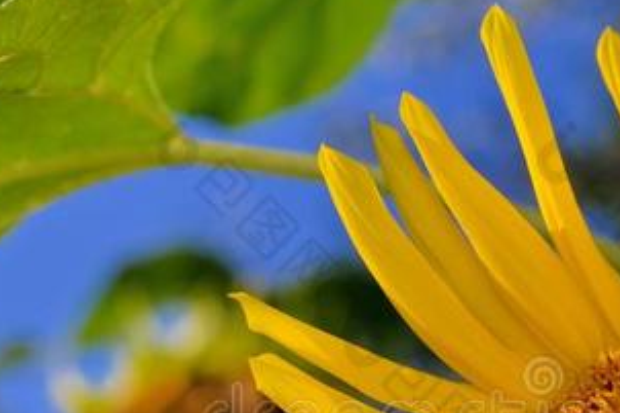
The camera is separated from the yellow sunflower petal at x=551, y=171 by 48 centimetres.
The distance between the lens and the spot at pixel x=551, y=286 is 50 centimetres.
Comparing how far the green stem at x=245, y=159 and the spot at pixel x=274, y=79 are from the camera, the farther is the spot at pixel x=274, y=79.
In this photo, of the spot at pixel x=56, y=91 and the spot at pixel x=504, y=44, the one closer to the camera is the spot at pixel x=504, y=44.
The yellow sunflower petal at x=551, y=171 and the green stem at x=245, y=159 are 13 centimetres apart.
